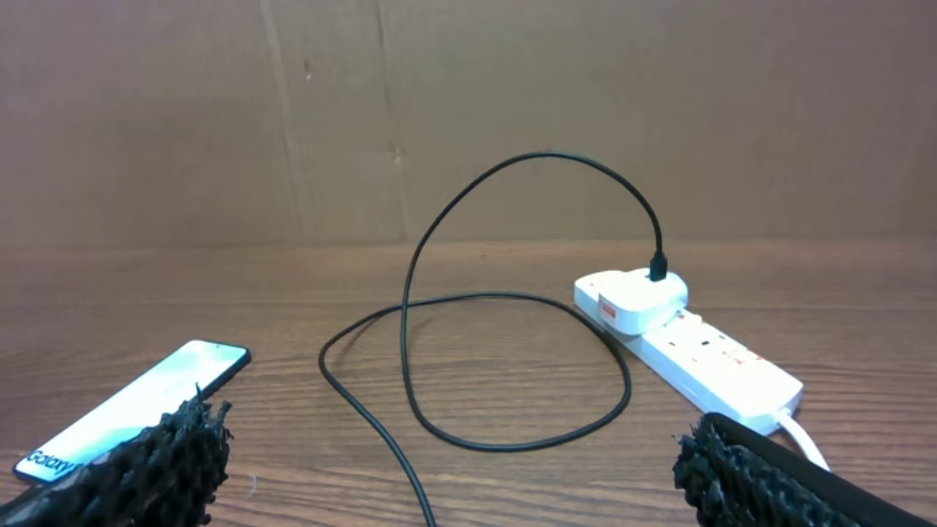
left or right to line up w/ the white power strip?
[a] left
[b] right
b

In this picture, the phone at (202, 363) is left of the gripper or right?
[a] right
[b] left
b

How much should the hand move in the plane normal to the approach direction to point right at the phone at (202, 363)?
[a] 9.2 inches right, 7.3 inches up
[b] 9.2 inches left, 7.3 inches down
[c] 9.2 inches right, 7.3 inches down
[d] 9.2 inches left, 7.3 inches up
b

